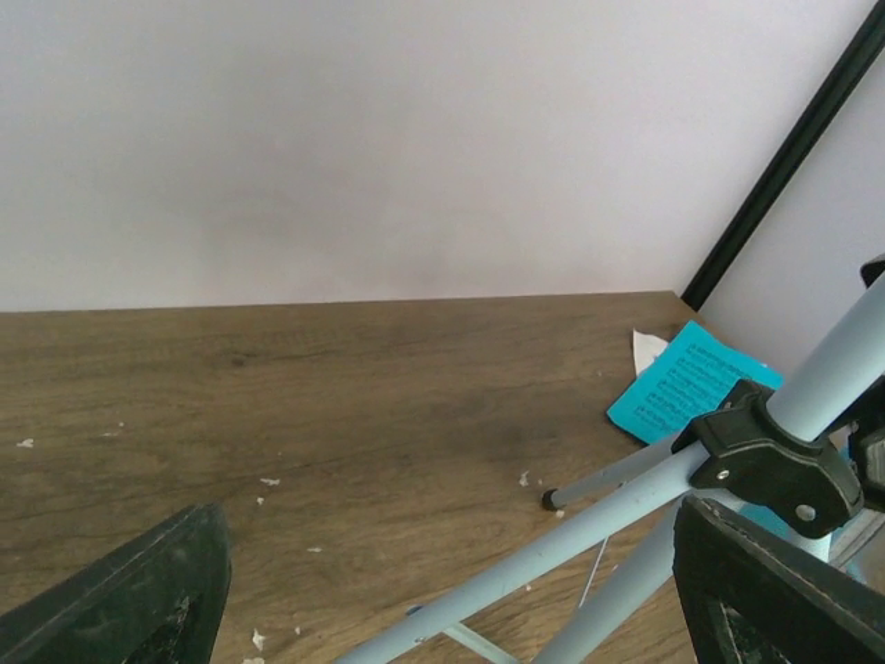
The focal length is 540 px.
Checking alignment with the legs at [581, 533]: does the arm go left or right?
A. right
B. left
A
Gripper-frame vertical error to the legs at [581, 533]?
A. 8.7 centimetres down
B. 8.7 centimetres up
A
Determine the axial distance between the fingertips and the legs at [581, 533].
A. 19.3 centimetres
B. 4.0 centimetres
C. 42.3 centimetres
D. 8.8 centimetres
D
